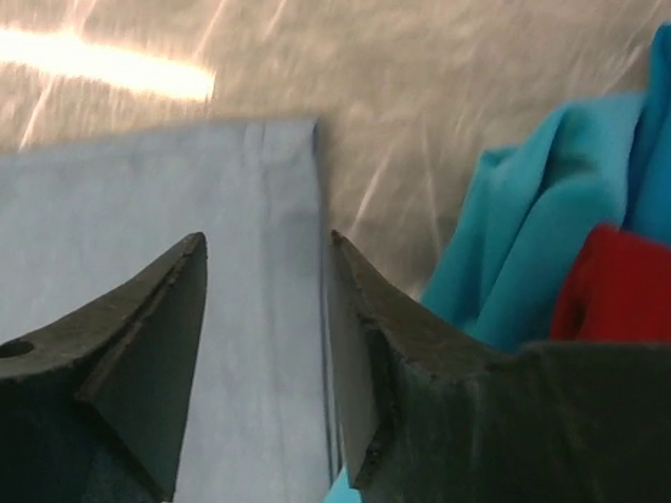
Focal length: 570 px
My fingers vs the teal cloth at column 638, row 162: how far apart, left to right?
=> 9.6cm right
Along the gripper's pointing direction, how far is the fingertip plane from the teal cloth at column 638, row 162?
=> 1.4cm
